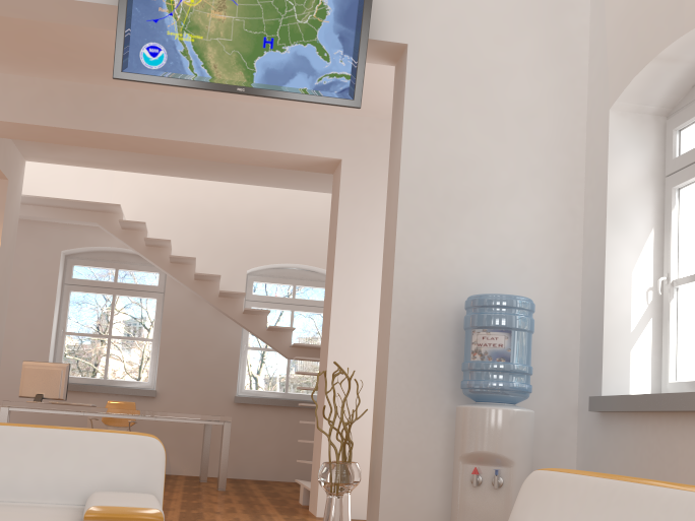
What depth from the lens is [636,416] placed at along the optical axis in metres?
4.46

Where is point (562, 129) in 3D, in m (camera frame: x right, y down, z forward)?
(1.28, -0.78, 5.43)

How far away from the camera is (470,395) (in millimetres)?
4754

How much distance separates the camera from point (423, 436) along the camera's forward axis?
16.3 ft

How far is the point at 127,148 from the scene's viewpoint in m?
7.85

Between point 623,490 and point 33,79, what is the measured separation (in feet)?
20.7

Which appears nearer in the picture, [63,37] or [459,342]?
[459,342]

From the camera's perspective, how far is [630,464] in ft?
14.7

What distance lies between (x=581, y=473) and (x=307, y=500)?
5670mm

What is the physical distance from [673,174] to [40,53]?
4687mm

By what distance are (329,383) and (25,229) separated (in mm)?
5469

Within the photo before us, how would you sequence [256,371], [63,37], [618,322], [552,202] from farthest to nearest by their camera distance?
[256,371] > [63,37] > [552,202] > [618,322]

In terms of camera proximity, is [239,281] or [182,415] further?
[239,281]

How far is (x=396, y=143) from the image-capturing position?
5393mm

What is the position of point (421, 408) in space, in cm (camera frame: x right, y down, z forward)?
(41, 83, 500)

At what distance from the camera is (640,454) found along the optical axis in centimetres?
438

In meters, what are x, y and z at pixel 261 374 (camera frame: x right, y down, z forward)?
(-1.28, 1.69, 13.31)

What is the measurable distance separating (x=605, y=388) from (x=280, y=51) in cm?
258

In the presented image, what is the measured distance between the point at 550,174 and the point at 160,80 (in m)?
2.31

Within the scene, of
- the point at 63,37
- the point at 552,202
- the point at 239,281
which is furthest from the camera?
the point at 239,281

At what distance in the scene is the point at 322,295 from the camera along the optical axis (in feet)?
44.8

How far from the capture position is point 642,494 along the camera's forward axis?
7.83ft

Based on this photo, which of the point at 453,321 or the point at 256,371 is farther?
the point at 256,371
